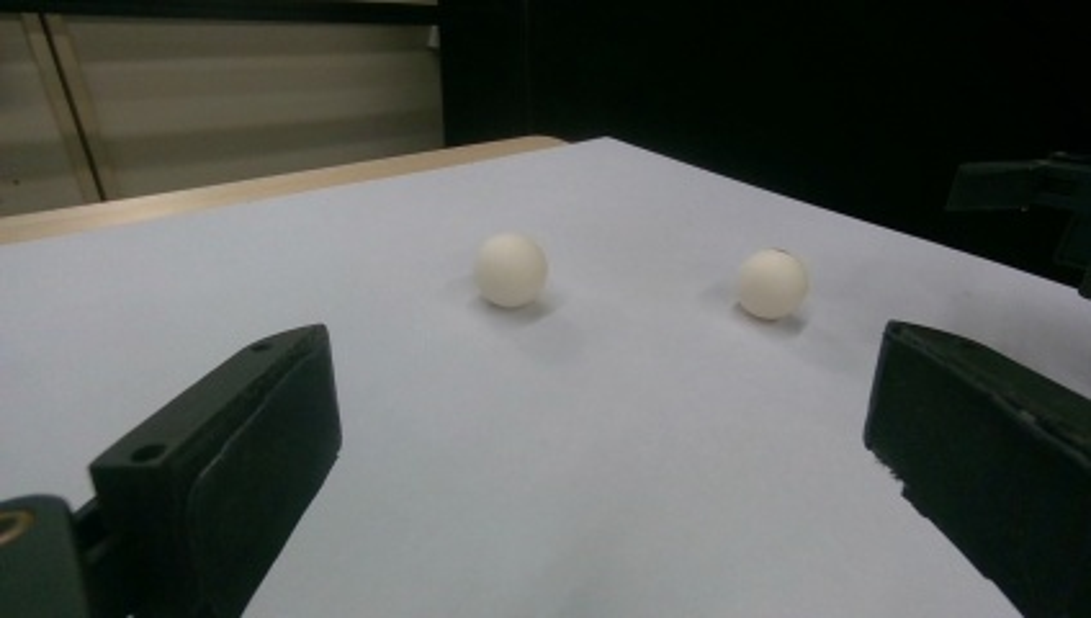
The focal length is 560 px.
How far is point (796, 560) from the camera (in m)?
0.189
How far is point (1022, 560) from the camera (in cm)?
6.0
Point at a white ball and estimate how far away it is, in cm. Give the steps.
Location: (513, 269)
Opposite edges: (512, 235), (512, 307)
Apparent span = 307 - 235 = 72 px
Physical span ≈ 3.8 cm
Distance = focal length * physical span / apparent span = 560 * 3.8 / 72 = 29.6 cm
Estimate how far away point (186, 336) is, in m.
0.258
